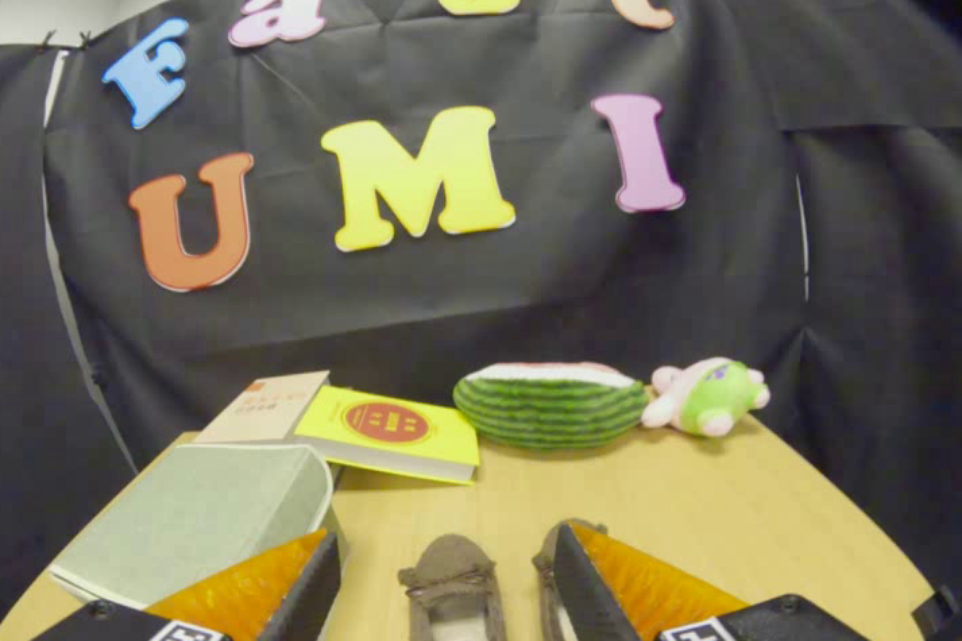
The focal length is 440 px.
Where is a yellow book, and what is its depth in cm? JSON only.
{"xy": [382, 433], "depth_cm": 64.1}
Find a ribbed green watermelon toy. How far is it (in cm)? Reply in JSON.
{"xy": [544, 406], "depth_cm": 61.8}
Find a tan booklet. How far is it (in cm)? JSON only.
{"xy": [262, 416], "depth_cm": 65.8}
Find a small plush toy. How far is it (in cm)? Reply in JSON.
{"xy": [718, 389], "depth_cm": 52.7}
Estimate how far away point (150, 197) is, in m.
0.81
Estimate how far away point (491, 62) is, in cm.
73.0
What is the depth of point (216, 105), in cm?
75.7
